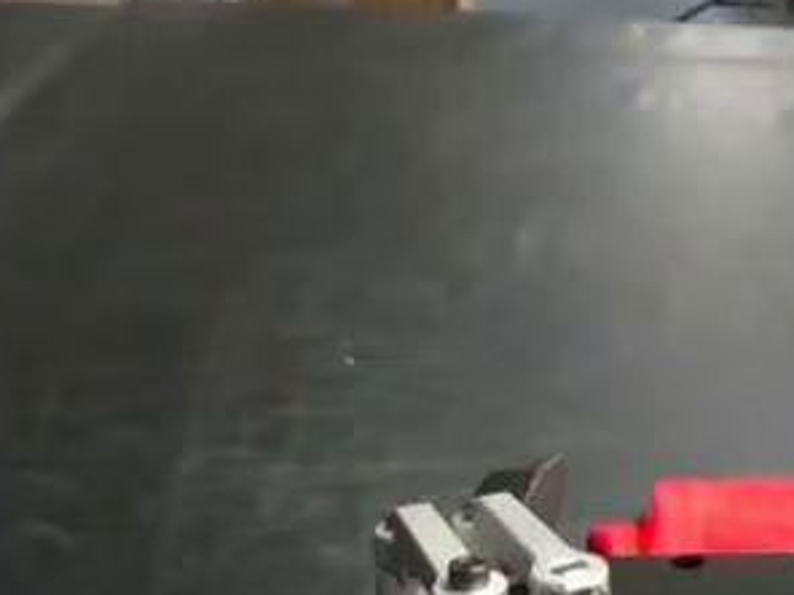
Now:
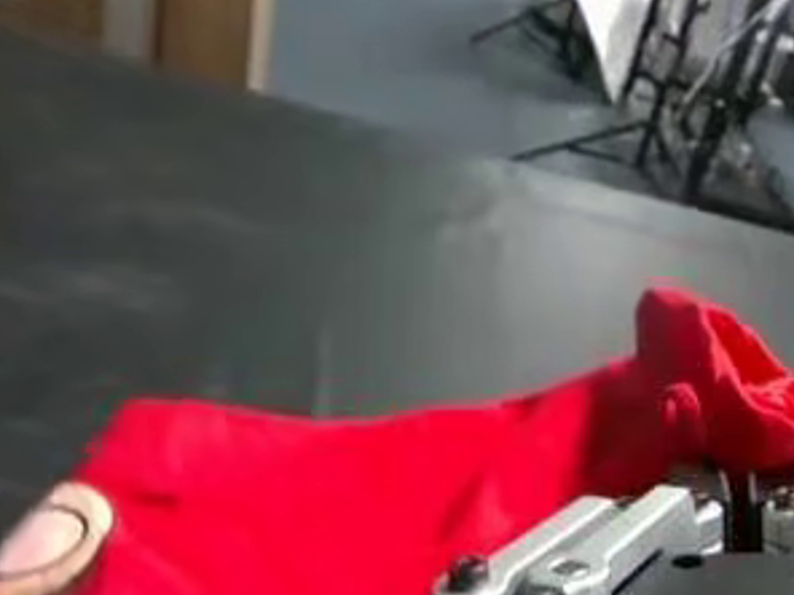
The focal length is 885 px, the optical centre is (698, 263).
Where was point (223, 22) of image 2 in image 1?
out of view
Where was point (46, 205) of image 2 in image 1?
[452, 167]
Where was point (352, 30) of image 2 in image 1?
out of view
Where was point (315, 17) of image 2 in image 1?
out of view
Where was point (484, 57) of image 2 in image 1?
out of view
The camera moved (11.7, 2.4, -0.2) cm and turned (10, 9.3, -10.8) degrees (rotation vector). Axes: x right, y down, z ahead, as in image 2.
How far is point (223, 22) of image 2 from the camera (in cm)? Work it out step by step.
Same point in image 1: out of view, so can't triangulate
Depth ≈ 98.0 cm
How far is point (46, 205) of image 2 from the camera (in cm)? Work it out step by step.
Same point in image 1: (452, 167)
Lens distortion: too large to triangulate
Depth ≈ 39.0 cm
